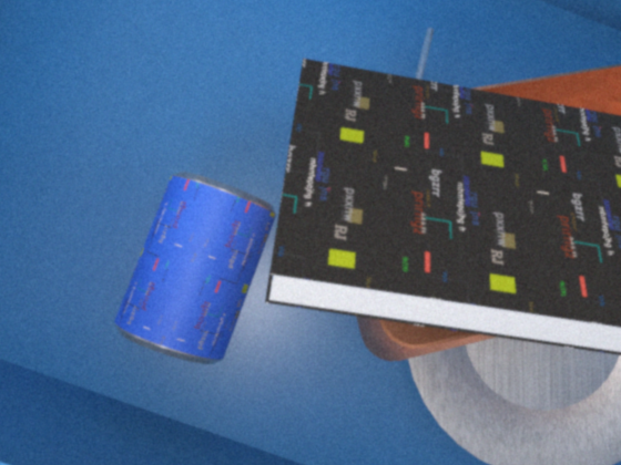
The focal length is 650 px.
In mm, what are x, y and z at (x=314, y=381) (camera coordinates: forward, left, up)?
(464, -3, -107)

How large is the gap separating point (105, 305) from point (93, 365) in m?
0.043

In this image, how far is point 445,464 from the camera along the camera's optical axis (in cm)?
46.4

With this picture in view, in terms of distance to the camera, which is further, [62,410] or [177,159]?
[177,159]

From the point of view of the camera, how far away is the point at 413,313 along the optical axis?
1.036 feet

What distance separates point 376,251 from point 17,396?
0.237 metres

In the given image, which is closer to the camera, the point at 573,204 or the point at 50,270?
the point at 573,204

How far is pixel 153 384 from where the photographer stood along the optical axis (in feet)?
1.507

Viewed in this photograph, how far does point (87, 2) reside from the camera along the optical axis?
47.7 centimetres

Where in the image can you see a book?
(477, 215)

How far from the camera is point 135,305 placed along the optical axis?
1.306ft

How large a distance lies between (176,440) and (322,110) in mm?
227

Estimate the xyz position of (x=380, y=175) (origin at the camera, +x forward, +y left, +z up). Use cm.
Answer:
(33.4, -3.7, 3.0)

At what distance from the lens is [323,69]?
1.219 feet

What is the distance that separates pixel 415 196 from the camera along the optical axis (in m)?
0.329

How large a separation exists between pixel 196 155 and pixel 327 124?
0.155 m

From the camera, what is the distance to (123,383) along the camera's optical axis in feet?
1.504

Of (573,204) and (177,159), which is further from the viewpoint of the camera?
(177,159)

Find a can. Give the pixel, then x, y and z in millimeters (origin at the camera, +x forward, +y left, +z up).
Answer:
(195, 269), at (393, 69, -22)
